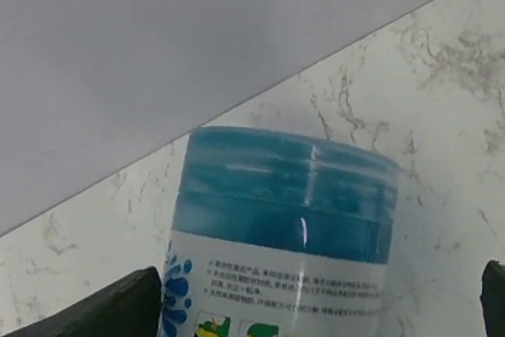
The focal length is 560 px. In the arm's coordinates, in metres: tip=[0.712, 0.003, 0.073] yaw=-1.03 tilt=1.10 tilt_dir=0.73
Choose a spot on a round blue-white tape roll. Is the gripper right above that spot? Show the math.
Round blue-white tape roll: pixel (277, 273)
Spot straight below the gripper: (319, 278)
Gap right in the image ≈ -0.001 m
Gap up in the image ≈ 0.000 m
Image right, in the arm's axes = (cos(yaw), sin(yaw)) = (cos(-1.03), sin(-1.03)) = (0.515, -0.857)
Image up, in the arm's axes = (-sin(yaw), cos(yaw)) = (0.857, 0.515)
Move = gap right * image right + gap up * image up = -0.001 * (0.515, -0.857) + 0.000 * (0.857, 0.515) = (-0.001, 0.001) m
Target = tip + move = (0.712, 0.003) + (-0.001, 0.001) = (0.711, 0.004) m
Length of the move = sqrt((-0.001)^2 + 0.001^2) = 0.001 m
Lined up (within 0.02 m)? 0.001 < 0.02, so yes
